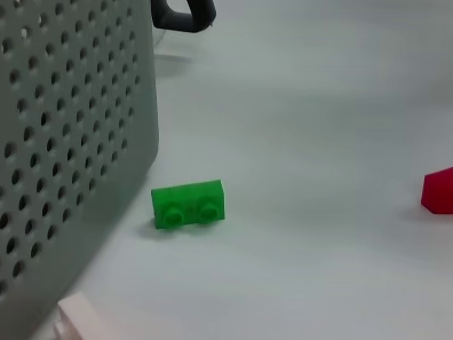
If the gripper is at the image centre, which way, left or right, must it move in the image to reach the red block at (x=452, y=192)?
right
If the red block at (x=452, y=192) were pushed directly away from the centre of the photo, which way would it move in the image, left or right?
right
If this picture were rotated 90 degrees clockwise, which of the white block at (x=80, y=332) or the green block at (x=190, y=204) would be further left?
the white block
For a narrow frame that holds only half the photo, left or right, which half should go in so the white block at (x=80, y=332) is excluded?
right
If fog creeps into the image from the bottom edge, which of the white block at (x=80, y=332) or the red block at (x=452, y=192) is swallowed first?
the white block
